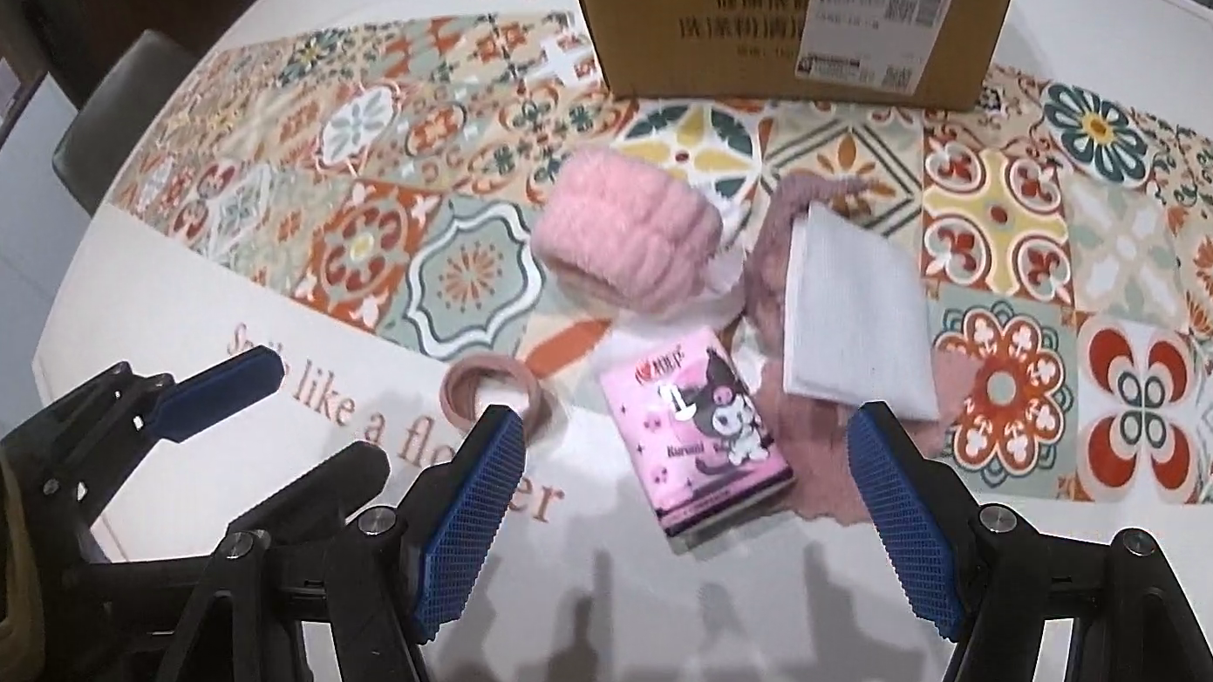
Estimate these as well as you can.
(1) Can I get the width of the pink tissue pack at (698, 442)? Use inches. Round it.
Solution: Around 2 in across.
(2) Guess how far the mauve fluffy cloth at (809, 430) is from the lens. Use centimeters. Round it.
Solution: 21 cm.
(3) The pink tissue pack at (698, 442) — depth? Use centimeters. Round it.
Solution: 19 cm from the camera.
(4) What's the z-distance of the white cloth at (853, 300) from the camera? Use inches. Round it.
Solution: It's roughly 8 in from the lens.
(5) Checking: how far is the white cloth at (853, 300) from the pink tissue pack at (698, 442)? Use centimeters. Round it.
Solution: Best guess: 8 cm.
